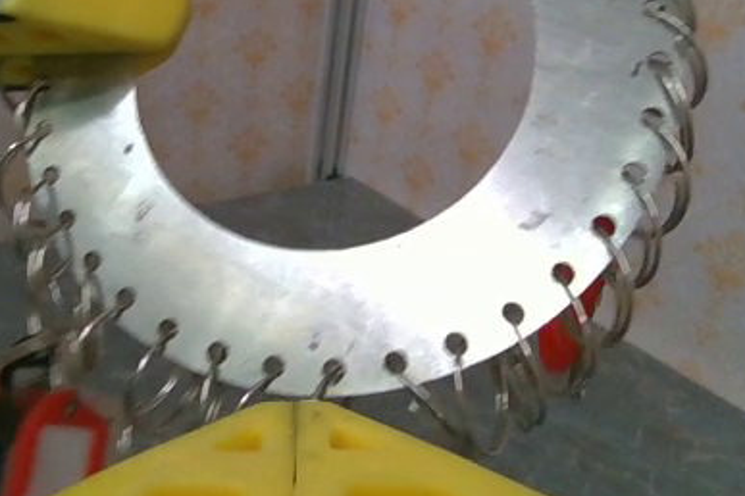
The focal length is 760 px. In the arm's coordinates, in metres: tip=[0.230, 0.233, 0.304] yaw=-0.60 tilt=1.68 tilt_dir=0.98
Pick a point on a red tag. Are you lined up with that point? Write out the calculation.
Red tag: pixel (64, 427)
Going straight down, the gripper lands: below the image
Offset right in the image ~ -0.047 m
Offset up in the image ~ 0.060 m
Image right, in the arm's axes = (cos(yaw), sin(yaw)) = (cos(-0.60), sin(-0.60)) = (0.825, -0.565)
Image up, in the arm's axes = (-sin(yaw), cos(yaw)) = (0.565, 0.825)
Move = offset right * image right + offset up * image up = -0.047 * (0.825, -0.565) + 0.060 * (0.565, 0.825) = (-0.005, 0.076) m
Goal = tip + move = (0.230, 0.233) + (-0.005, 0.076) = (0.225, 0.309) m
Distance to move = sqrt((-0.005)**2 + 0.076**2) = 0.076 m
Lined up (within 0.02 m)? 0.076 >= 0.02, so no
